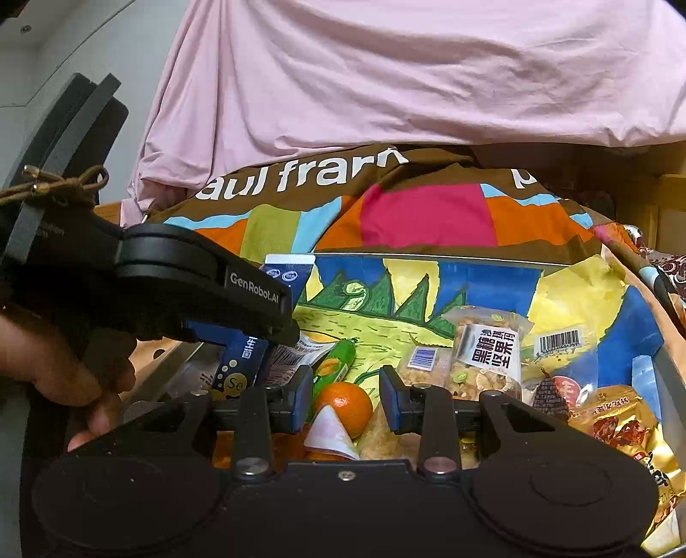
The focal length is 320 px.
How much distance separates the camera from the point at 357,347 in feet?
0.80

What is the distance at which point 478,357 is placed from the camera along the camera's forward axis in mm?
139

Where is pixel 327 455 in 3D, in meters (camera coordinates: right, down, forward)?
(-0.009, 0.071, 0.129)

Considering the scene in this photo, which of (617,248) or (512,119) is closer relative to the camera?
(617,248)

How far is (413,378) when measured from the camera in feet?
0.59

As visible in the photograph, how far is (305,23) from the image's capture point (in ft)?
1.69

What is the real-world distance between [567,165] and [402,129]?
0.40 m

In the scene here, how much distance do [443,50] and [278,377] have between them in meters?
0.52

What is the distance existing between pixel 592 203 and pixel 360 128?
0.49 meters

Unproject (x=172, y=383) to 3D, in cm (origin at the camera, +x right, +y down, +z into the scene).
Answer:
(-12.9, 6.6, 20.5)

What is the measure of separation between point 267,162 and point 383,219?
31.0 centimetres

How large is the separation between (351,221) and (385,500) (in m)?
0.32

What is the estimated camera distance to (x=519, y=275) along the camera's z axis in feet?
0.84

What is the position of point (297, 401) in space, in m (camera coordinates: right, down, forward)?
(-0.016, 0.035, 0.100)

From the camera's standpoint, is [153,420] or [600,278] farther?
[600,278]

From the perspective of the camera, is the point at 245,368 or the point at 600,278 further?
the point at 600,278

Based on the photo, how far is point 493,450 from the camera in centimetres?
6.5

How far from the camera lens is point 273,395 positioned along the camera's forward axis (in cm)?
10.0

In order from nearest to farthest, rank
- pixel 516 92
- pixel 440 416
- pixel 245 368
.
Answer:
pixel 440 416 < pixel 245 368 < pixel 516 92

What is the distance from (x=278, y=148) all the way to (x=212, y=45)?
538 millimetres

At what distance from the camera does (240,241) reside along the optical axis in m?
0.36

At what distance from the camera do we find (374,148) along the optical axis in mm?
428

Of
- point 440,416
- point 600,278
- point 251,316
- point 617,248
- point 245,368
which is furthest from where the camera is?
point 617,248
